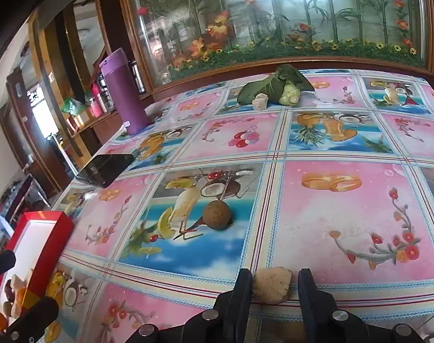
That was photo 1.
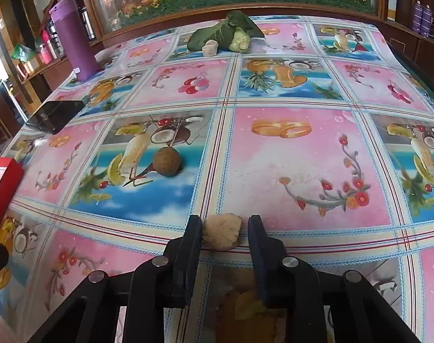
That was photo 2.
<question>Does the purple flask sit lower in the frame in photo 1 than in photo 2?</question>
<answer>Yes.</answer>
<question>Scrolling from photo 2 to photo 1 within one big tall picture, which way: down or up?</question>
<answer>Up.</answer>
